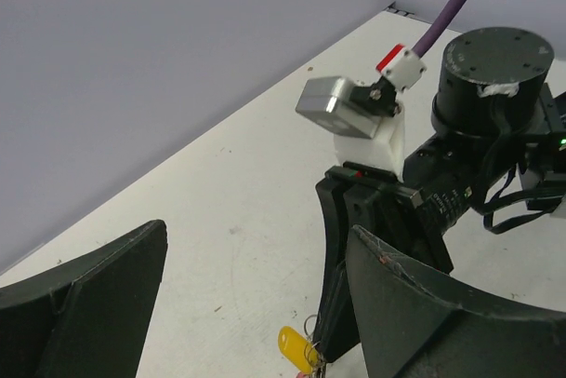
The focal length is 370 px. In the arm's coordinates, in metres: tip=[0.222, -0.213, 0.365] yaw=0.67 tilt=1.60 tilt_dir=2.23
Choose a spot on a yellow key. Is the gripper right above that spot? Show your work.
Yellow key: at (296, 347)
Going straight down, the gripper lands at: (314, 345)
Error right in the image: about -0.013 m
Error up in the image: about -0.001 m
Image right, in the arm's axes = (cos(yaw), sin(yaw)) = (cos(0.67), sin(0.67)) = (0.784, 0.621)
Image up, in the arm's axes = (-sin(yaw), cos(yaw)) = (-0.621, 0.784)
Move = error right * image right + error up * image up = -0.013 * (0.784, 0.621) + (-0.001) * (-0.621, 0.784) = (-0.010, -0.009) m
New position = tip + move = (0.222, -0.213) + (-0.010, -0.009) = (0.212, -0.222) m
Distance to move = sqrt((-0.010)^2 + (-0.009)^2) = 0.013 m
Lined up (within 0.02 m)? 0.013 < 0.02, so yes
